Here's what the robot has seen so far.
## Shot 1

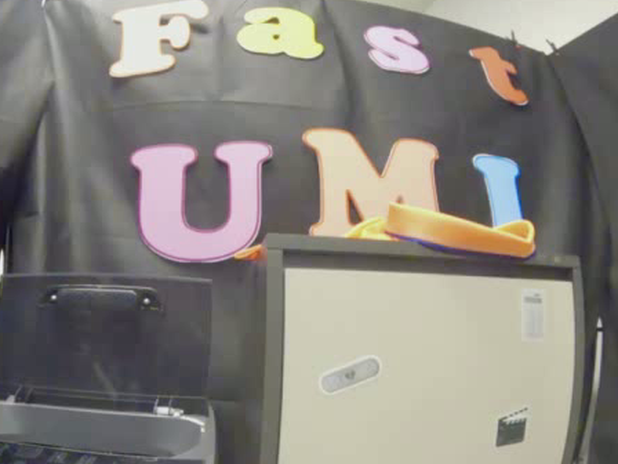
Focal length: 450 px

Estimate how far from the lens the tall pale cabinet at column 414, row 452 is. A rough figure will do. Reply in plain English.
The tall pale cabinet at column 414, row 452 is at a depth of 366 millimeters.

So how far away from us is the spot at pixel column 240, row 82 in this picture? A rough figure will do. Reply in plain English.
In this image, the depth of the spot at pixel column 240, row 82 is roughly 1030 millimeters.

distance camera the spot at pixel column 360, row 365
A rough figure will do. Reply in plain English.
From where the picture was taken, the spot at pixel column 360, row 365 is about 379 millimeters away.

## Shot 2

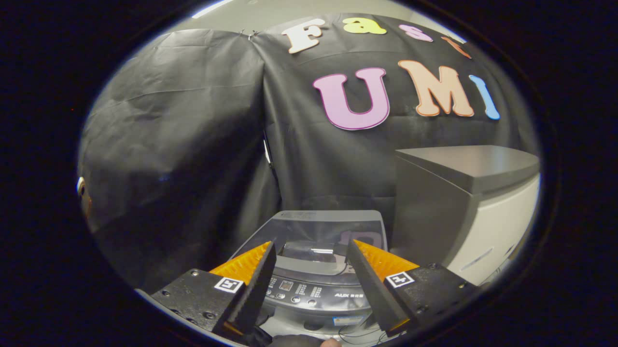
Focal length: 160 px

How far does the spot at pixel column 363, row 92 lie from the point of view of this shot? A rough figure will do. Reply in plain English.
In camera coordinates, the spot at pixel column 363, row 92 has a depth of 266 millimeters.

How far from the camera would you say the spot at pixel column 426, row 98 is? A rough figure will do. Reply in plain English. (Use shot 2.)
The estimated depth of the spot at pixel column 426, row 98 from the camera is 221 millimeters.

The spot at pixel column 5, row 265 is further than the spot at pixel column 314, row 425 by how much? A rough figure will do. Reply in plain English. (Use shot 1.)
Taking the spot at pixel column 314, row 425 as the reference, the spot at pixel column 5, row 265 is farther away by 385 millimeters.

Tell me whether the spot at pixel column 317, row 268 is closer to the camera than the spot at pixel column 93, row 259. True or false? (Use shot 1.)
True

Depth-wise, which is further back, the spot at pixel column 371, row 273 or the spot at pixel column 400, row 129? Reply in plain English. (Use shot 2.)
Between the spot at pixel column 400, row 129 and the spot at pixel column 371, row 273, the one that lies farther from the camera is the spot at pixel column 400, row 129.

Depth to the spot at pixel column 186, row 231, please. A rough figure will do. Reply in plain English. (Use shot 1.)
The spot at pixel column 186, row 231 has a depth from the camera of 906 millimeters.

